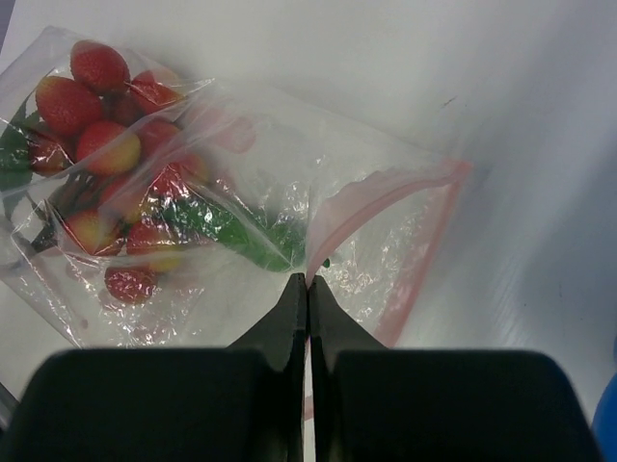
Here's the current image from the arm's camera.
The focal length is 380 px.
Q: Let me know whether the pink zipper strip at 386,192 is farther from the camera than 21in.
A: No.
Q: Let me know whether the spot at 184,337 is farther from the camera than 5.7in.
A: Yes.
Q: Let me know whether the spot at 332,202 is farther from the camera than 6in.
A: Yes.
Q: Let me know whether the spot at 43,128 is farther from the camera than 4.1in.
A: Yes.
Q: Let me know whether the spot at 123,390 is farther from the camera than 2.3in.
A: No.
